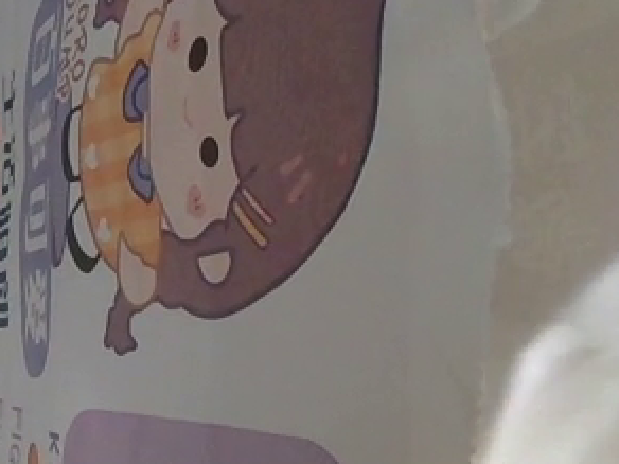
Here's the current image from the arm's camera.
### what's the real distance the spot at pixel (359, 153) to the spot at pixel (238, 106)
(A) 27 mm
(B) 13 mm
A

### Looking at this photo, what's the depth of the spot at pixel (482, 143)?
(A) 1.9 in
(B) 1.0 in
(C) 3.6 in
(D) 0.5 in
C

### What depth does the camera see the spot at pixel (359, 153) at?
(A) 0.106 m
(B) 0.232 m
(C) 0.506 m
A

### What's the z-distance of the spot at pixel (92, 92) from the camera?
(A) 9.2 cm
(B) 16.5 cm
B

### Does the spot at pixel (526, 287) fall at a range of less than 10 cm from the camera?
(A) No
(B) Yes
A

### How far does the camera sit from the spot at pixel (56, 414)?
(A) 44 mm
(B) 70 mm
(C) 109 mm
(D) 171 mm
D

